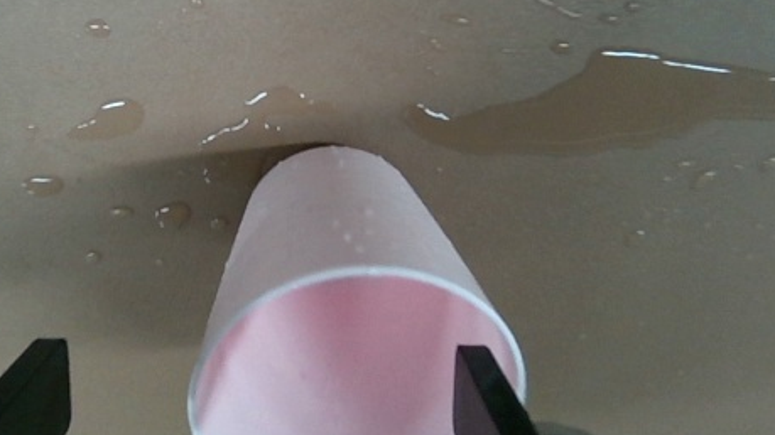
Prompt: which direction should the gripper slide sideways so it gets closer to the cup at pixel 319,405?
Response: right

Prompt: Direction check: does moving the spill at pixel 630,96 to the cup at pixel 319,405 mean going left or right in the image?
Response: left

Prompt: I need the image direction: is the cup at pixel 319,405 up or down from the spill at pixel 630,96 in this shot?
Response: down

